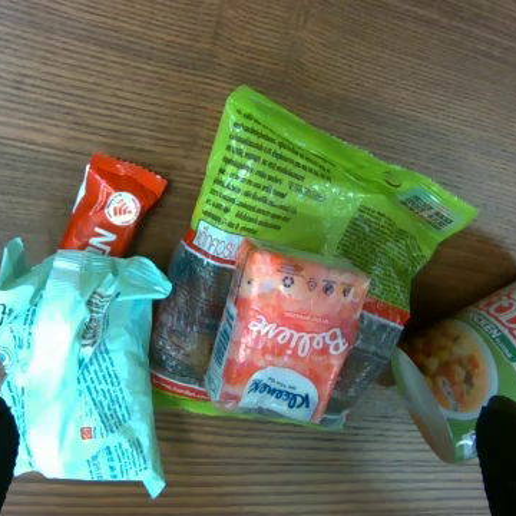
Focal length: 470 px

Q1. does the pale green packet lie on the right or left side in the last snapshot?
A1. left

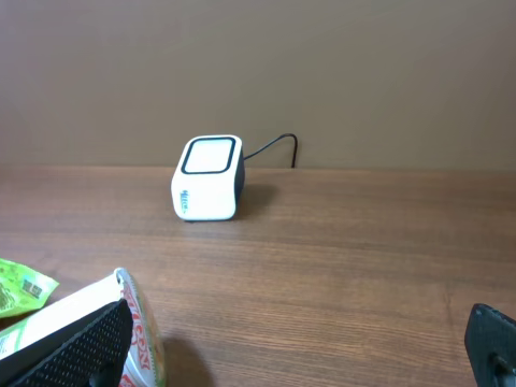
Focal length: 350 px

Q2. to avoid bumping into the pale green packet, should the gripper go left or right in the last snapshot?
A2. right

